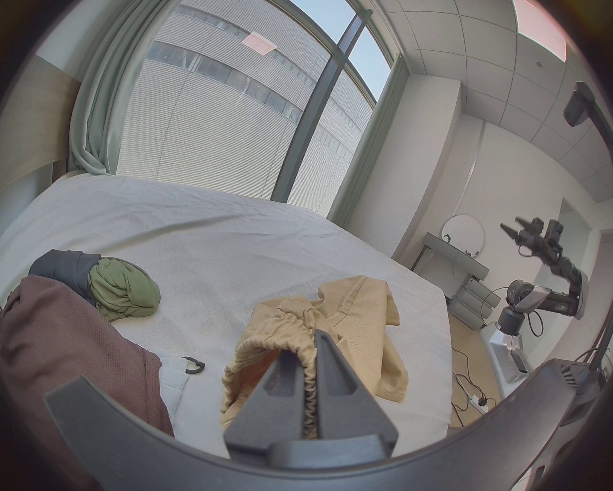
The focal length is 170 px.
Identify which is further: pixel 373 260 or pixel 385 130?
pixel 385 130

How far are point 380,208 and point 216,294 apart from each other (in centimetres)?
211.6

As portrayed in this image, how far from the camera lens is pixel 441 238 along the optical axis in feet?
6.690

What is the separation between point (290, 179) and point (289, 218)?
1.934ft

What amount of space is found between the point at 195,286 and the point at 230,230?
1.002 ft

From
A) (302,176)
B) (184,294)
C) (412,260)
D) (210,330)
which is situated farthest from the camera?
(412,260)

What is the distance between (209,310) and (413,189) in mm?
2223

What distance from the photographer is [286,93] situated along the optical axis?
1075 mm

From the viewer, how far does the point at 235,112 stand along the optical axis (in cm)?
93.0

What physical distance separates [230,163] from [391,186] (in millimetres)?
1833

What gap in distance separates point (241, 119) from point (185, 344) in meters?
1.378

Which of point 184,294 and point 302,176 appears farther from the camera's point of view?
point 302,176

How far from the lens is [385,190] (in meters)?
1.927

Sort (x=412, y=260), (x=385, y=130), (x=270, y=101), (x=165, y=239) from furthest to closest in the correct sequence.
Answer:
(x=412, y=260) > (x=385, y=130) > (x=270, y=101) > (x=165, y=239)

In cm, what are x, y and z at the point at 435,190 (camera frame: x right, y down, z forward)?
(195.4, -83.0, 201.2)

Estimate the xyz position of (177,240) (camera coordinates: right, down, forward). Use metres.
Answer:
(-0.332, -0.014, 0.362)

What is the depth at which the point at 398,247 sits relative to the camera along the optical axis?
1.954m

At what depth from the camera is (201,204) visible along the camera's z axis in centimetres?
65.6

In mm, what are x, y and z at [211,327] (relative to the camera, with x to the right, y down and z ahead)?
(-146, 127, 220)

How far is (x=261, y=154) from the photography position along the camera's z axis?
49.38 inches

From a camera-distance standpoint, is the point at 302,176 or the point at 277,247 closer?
the point at 277,247

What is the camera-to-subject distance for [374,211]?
2029 mm

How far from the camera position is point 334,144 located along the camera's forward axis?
1.591m
